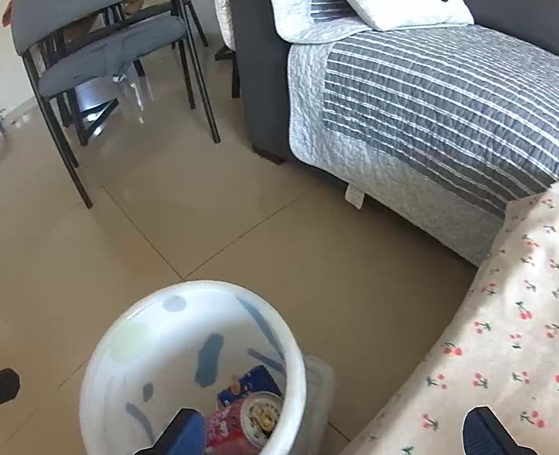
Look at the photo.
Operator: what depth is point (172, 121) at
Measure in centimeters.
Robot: about 133.2 centimeters
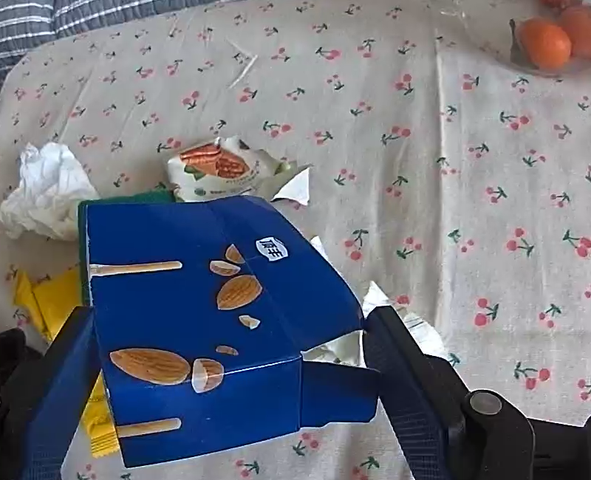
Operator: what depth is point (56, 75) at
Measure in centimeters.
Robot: about 38.6 centimeters
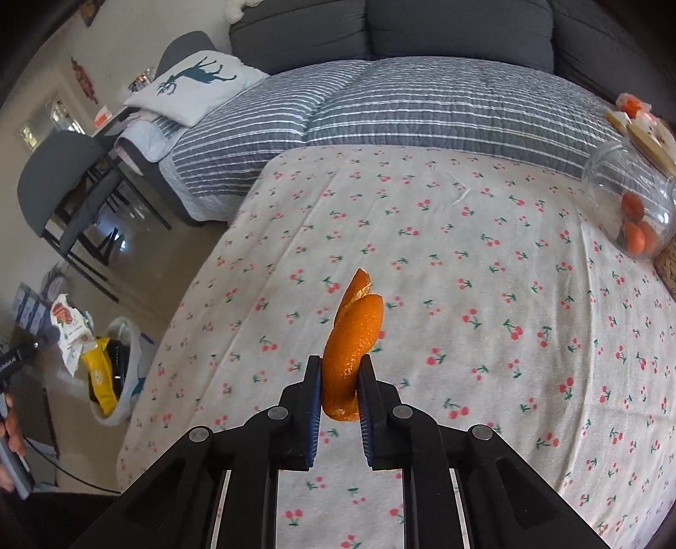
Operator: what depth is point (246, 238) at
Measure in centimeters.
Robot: about 30.3 centimeters
